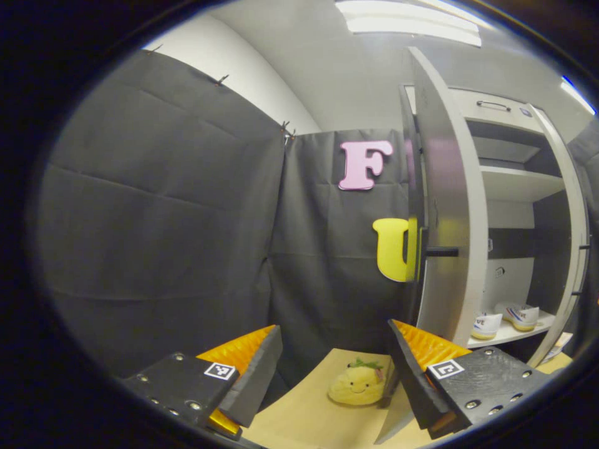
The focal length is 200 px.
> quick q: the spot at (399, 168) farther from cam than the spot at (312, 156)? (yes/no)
no
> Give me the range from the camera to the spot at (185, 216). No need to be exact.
669 millimetres
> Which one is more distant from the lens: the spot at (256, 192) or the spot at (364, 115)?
the spot at (364, 115)
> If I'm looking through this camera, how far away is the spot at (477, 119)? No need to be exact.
303 millimetres
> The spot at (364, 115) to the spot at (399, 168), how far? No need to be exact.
2249 millimetres
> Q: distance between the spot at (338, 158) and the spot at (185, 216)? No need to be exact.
971 millimetres
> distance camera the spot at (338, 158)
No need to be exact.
1206 millimetres
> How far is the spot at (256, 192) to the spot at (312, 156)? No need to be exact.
509 millimetres
